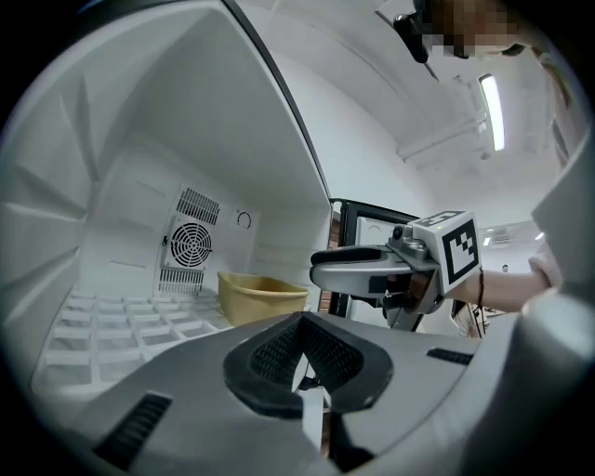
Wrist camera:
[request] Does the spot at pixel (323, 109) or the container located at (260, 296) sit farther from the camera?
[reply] the spot at pixel (323, 109)
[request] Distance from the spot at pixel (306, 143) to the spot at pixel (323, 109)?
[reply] 118.3 cm
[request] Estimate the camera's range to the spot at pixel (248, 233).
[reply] 36.9 cm
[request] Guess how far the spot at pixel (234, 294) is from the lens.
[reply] 14.1 cm
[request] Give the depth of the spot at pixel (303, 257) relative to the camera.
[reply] 32.6 cm
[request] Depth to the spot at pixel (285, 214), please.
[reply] 36.5 cm
